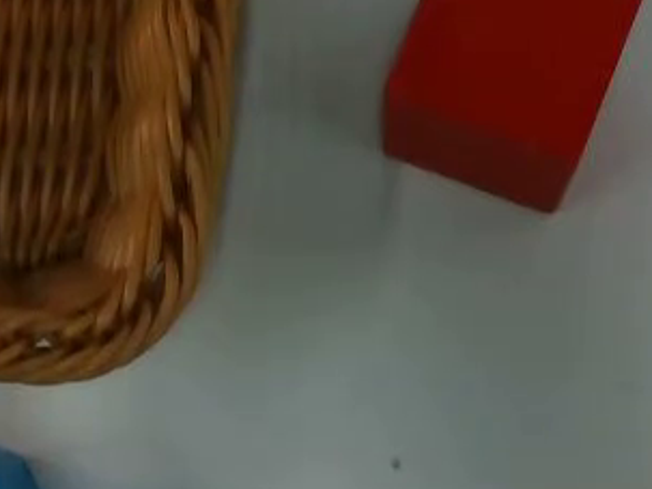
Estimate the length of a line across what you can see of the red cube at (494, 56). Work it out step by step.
Physical span ≈ 4.9 cm
Opposite edges: (409, 23), (603, 99)
Apparent span = √((603 − 409)² + (99 − 23)²) = 208 px
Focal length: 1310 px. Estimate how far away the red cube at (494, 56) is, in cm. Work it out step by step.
Depth = focal length × physical span / apparent span = 1310 × 4.9 / 208 = 30.9 cm
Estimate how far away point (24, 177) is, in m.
0.34
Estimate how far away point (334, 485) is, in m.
0.34
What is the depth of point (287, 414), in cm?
34.4
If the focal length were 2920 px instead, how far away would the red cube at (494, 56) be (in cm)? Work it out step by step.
Depth = focal length × physical span / apparent span = 2920 × 4.9 / 208 = 68.8 cm
